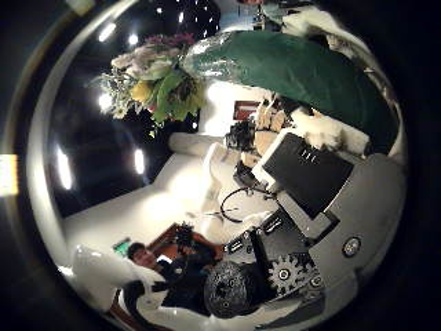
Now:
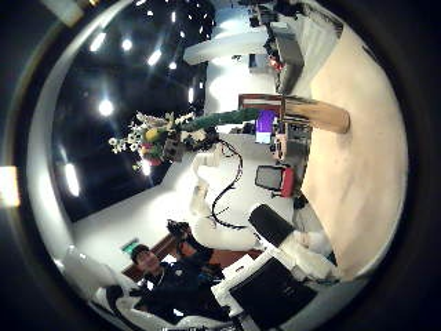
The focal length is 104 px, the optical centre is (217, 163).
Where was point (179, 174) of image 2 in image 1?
[172, 175]
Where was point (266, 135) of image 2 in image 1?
hidden
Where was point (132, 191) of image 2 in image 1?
[124, 189]
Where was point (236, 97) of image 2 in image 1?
[233, 102]
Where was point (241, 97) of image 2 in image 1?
[238, 102]
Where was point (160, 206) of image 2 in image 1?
[151, 206]
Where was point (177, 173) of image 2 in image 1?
[169, 174]
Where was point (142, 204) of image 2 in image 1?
[133, 204]
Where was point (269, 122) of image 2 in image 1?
hidden
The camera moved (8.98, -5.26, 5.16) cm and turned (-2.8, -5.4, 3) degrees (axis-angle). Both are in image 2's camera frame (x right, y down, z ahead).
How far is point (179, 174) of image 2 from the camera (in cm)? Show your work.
Same point in image 1: (172, 175)
Lens distortion: small
With the camera's turn undone = (172, 175) rotated by (2.8, 5.4, -3) degrees = (184, 172)
Shift in x = 184 - 179 = 5 px, too small to triangulate
Depth by eye: about 298.4 cm
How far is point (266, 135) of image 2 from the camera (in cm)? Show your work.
Same point in image 1: hidden, so can't triangulate
Depth by eye: about 196.3 cm
